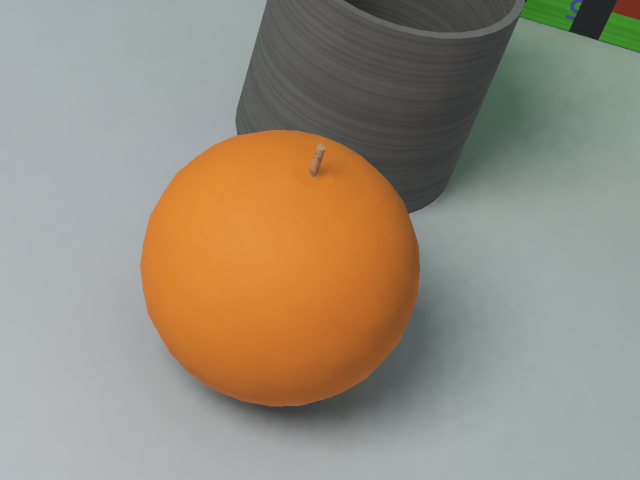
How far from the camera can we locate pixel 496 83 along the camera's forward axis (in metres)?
0.596

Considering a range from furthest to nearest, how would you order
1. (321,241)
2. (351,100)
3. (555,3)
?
(555,3), (351,100), (321,241)

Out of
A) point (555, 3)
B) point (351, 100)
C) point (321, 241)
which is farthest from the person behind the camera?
point (555, 3)

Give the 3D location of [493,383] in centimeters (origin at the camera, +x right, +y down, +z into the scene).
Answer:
(5.6, 4.7, 47.7)

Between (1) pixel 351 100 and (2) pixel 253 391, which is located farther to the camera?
(1) pixel 351 100

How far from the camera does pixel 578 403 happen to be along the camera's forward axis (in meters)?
0.480

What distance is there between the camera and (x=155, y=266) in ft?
1.353

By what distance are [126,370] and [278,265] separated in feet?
0.243

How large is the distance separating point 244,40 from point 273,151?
0.168 meters

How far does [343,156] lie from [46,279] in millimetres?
106

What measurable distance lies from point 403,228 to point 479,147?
152 mm

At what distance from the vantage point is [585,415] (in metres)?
0.477

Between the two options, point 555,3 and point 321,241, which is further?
point 555,3

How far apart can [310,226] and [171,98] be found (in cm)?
15.6

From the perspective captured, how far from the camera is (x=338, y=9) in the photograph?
1.523 feet

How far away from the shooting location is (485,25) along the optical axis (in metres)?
0.523

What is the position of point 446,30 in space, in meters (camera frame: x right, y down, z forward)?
(0.047, -0.078, 0.543)

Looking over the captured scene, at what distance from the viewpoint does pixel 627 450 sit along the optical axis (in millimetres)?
471

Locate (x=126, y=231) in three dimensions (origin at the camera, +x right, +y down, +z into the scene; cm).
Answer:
(-6.4, -0.3, 48.3)

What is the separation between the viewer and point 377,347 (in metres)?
0.414

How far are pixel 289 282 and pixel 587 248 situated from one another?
178mm

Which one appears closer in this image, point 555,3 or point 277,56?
point 277,56

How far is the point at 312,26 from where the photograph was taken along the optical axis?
1.557 ft
